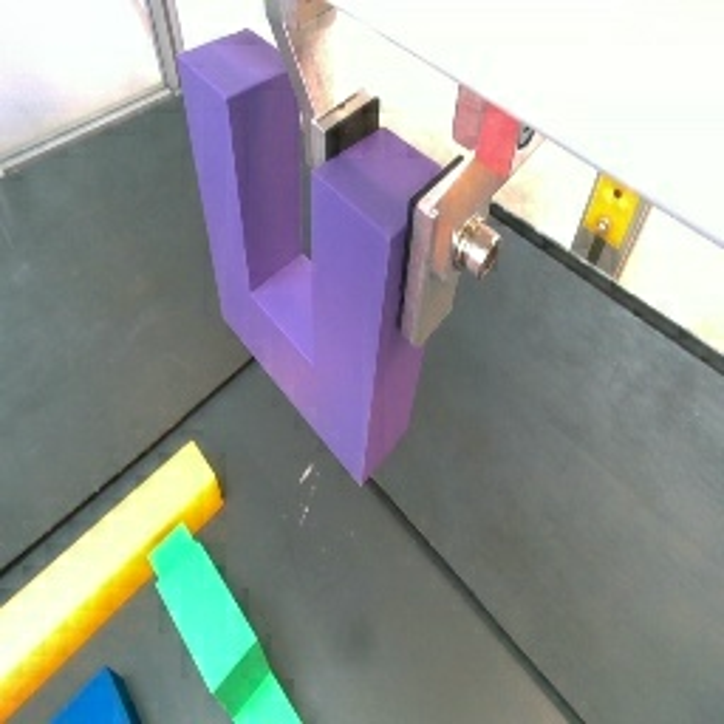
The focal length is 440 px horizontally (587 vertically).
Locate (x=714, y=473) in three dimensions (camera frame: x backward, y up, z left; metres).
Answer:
(-0.284, -0.053, -0.234)

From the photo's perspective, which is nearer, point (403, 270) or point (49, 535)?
point (403, 270)

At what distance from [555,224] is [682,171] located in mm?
522

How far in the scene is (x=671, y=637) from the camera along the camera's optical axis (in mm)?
286

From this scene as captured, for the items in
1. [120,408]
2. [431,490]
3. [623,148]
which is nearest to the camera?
[623,148]

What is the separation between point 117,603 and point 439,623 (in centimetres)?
25.4

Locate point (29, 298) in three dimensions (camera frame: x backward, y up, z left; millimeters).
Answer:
(-365, 42, 269)

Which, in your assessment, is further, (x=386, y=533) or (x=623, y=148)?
(x=386, y=533)

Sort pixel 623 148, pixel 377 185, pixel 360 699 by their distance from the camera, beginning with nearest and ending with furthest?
pixel 623 148
pixel 377 185
pixel 360 699

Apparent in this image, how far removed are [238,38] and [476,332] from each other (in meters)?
0.249

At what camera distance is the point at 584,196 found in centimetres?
51.7

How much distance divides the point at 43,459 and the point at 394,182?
1.242ft

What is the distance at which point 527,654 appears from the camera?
0.328 metres

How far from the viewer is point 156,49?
77.8cm

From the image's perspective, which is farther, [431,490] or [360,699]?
[431,490]

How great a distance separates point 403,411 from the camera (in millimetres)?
188

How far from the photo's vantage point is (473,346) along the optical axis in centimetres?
35.8

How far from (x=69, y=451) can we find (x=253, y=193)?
0.311m

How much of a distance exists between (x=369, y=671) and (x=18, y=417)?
1.055 ft

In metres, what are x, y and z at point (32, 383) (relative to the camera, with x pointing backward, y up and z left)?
(-0.366, -0.011, 0.268)

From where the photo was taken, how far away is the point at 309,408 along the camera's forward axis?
19.9 centimetres

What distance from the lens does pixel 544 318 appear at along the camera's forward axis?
0.336 metres

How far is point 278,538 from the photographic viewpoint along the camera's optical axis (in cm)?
38.1
